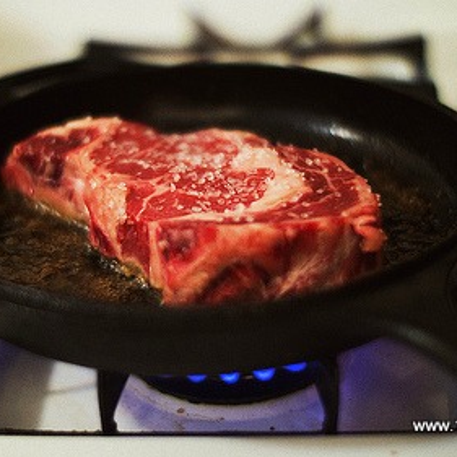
Q1. Guess how far the spot at pixel <415, 288> is from the lens. Measure in millimetres. No need to be exact.
A1. 392 millimetres

Q2. Give me the direct distance from the spot at pixel <415, 288> to the raw steak at <204, 208>. Measure in millimetres. No need to be exact.
A2. 106 millimetres

Q3. The spot at pixel <425, 200> to the spot at pixel <218, 327>, how far? Measure in millimetres. No need to be exact.
A3. 163 millimetres

